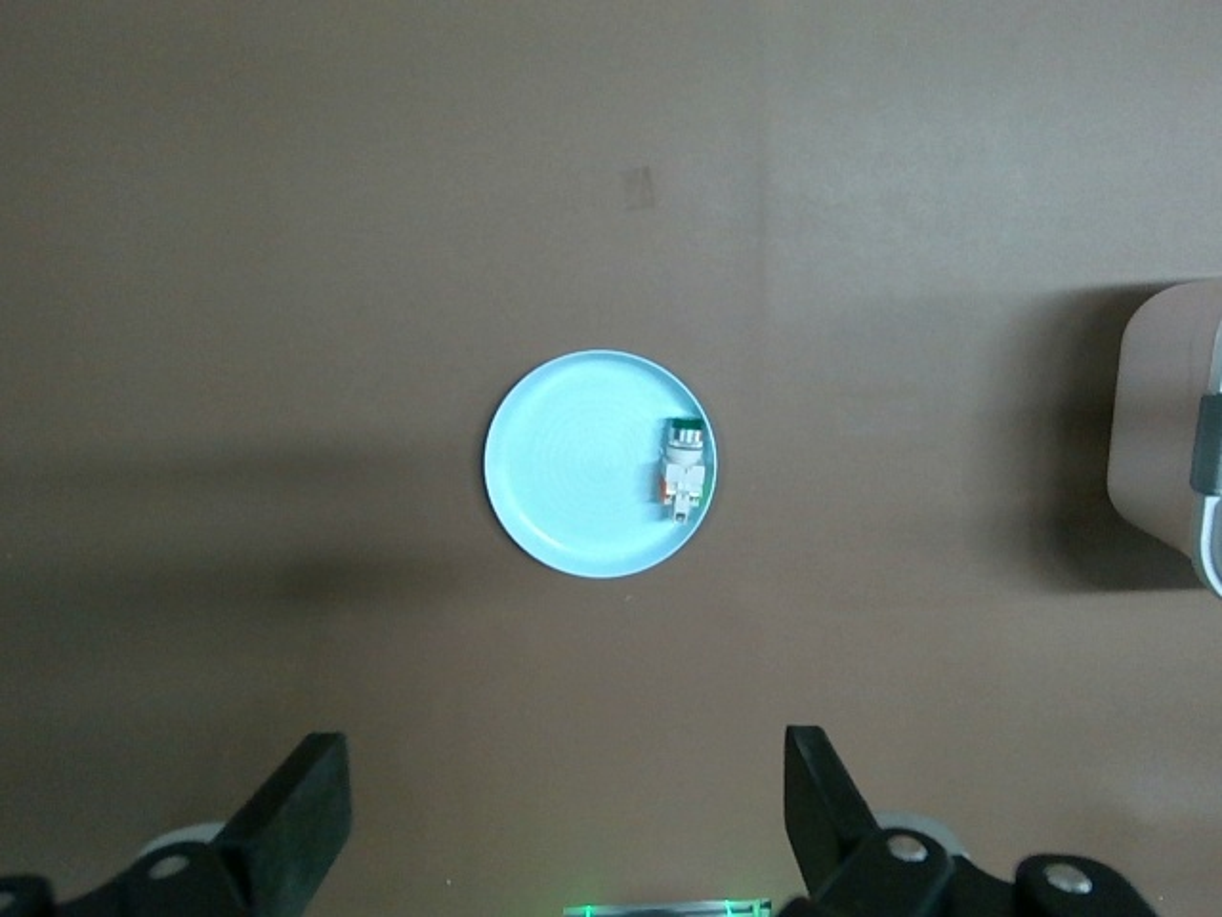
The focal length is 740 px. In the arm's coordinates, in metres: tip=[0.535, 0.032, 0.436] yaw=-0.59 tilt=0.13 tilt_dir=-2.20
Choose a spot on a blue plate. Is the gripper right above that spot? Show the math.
Blue plate: pixel (575, 438)
Going straight down, the gripper lands at: (606, 423)
Offset right in the image ≈ -0.025 m
Offset up in the image ≈ -0.011 m
Image right, in the arm's axes = (cos(yaw), sin(yaw)) = (cos(-0.59), sin(-0.59)) = (0.831, -0.556)
Image up, in the arm's axes = (-sin(yaw), cos(yaw)) = (0.556, 0.831)
Move = offset right × image right + offset up × image up = -0.025 × (0.831, -0.556) + (-0.011) × (0.556, 0.831) = (-0.027, 0.005) m
Target = tip + move = (0.535, 0.032) + (-0.027, 0.005) = (0.508, 0.037) m
Length of the move = √((-0.027)² + 0.005²) = 0.027 m
Lined up (within 0.02 m)? 0.027 ≥ 0.02, so no
